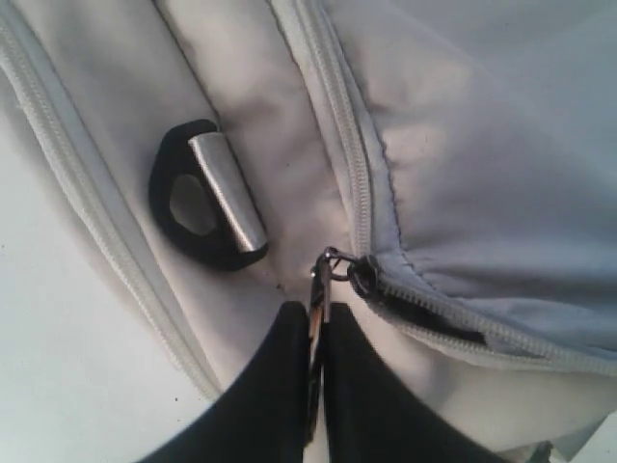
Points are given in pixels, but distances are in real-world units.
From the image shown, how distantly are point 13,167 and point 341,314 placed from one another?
32.3 cm

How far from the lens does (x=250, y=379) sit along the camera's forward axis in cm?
8.3

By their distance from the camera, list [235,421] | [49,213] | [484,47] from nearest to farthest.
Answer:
[235,421] < [484,47] < [49,213]

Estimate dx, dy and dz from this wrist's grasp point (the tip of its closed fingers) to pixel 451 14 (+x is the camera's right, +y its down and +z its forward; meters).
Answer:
(0.074, -0.133, 0.130)

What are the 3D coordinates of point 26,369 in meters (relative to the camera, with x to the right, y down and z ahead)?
(-0.208, 0.119, 0.357)

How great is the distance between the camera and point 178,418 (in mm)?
355

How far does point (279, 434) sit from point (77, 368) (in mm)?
344

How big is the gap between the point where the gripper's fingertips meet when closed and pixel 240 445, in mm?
58

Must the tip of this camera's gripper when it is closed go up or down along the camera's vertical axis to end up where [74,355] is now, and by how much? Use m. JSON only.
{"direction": "down", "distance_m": 0.075}

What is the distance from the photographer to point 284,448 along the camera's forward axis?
0.206ft

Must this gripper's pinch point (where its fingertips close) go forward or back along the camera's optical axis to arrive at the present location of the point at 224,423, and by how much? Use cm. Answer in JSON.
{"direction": "back", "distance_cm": 5.1}

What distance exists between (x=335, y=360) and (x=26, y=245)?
1.077ft

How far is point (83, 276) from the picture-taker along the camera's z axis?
34.6cm

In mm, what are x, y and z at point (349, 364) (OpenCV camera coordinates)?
(8, 28, 87)

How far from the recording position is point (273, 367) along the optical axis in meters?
0.085

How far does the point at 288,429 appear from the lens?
69 millimetres

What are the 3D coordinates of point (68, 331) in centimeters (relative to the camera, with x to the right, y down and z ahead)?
(-17.4, 8.9, 35.2)

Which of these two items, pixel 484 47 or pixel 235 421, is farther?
pixel 484 47

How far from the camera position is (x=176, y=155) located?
0.213 m

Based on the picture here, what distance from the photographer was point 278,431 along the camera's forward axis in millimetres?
66

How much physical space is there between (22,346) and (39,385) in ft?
0.103

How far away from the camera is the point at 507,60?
24.5 centimetres

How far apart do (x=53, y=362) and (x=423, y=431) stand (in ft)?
1.189

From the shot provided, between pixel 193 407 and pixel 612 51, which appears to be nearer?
pixel 612 51

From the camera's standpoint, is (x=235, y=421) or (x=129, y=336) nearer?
(x=235, y=421)

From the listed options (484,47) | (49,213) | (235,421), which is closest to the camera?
(235,421)

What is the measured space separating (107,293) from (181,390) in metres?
0.089
